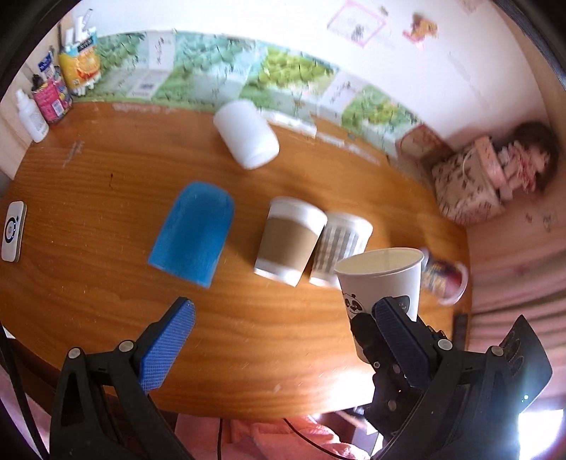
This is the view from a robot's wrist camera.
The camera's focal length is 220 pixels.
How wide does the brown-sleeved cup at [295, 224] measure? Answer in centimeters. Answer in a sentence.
The true width of the brown-sleeved cup at [295, 224] is 5.8 cm.

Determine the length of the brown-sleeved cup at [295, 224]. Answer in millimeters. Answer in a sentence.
The physical length of the brown-sleeved cup at [295, 224] comes to roughly 88 mm.

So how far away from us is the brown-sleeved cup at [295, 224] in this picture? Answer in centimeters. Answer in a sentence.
The brown-sleeved cup at [295, 224] appears at a camera distance of 22.8 cm.

